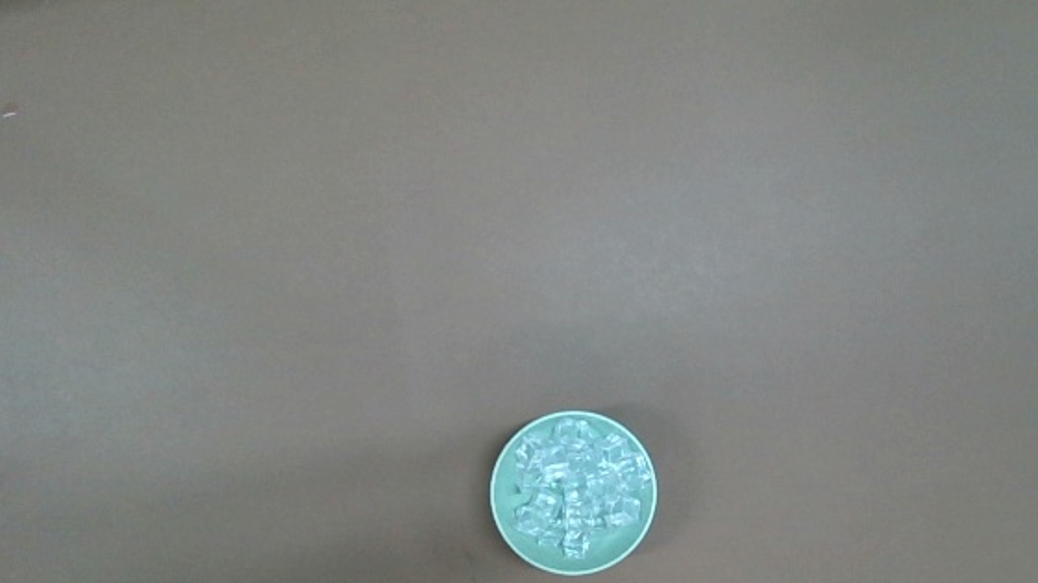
Does the pale green bowl @ (572, 491) fit in 92 mm of space side to side?

No.

i need the depth for the pale green bowl @ (572, 491)
Give it in mm.

Around 597 mm.

